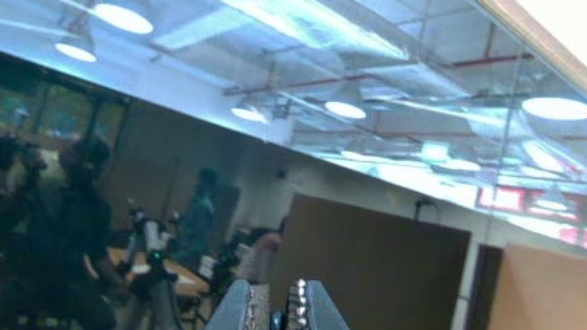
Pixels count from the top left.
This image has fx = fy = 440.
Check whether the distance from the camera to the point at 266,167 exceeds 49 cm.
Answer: Yes
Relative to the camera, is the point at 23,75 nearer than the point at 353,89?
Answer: Yes
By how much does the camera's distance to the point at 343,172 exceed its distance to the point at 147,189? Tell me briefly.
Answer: That's about 21 cm.
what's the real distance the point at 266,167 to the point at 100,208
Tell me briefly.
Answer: Roughly 27 cm in a straight line.
